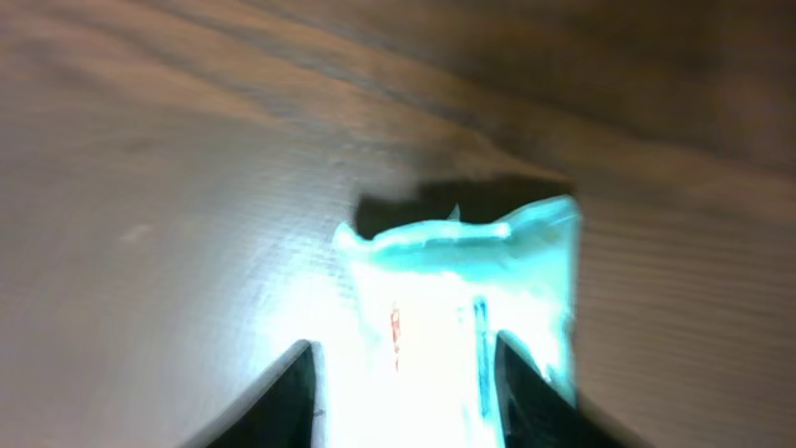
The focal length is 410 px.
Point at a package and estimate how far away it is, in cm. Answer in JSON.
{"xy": [460, 280], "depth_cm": 13.3}
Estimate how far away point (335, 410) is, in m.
0.175
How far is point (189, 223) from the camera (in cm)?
15.9
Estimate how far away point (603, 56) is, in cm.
13.5
